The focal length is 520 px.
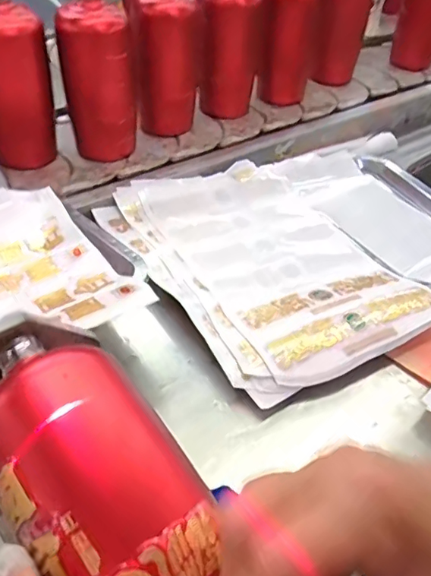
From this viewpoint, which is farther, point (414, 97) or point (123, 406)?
point (414, 97)

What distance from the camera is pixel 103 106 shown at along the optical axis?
62.7cm

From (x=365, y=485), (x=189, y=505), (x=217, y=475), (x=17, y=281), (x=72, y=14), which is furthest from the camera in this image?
(x=72, y=14)

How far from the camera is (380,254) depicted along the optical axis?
0.58 metres

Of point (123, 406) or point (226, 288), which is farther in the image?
point (226, 288)

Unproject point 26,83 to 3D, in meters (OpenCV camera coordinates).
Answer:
(-0.207, -0.224, 0.581)

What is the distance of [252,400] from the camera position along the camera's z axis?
411mm

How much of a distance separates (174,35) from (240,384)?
458 millimetres

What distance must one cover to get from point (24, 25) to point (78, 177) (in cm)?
16.4

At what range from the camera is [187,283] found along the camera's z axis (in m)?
0.50

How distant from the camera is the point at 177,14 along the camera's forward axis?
2.089 feet

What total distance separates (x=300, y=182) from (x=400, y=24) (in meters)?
0.53

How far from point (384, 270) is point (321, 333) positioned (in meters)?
0.14

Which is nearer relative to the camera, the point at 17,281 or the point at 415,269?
the point at 17,281

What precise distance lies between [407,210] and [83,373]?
19.43 inches

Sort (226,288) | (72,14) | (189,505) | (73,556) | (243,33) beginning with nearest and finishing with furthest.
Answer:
1. (73,556)
2. (189,505)
3. (226,288)
4. (72,14)
5. (243,33)

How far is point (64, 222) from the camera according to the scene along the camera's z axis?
0.49 meters

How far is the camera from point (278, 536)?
0.571ft

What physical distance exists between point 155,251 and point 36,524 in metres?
0.34

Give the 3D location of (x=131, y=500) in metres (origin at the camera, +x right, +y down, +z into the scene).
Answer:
(-0.039, 0.100, 0.247)

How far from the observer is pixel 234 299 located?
0.49 metres

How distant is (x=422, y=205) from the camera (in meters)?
0.66

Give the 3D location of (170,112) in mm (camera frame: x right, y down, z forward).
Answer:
(-61, -235, 709)
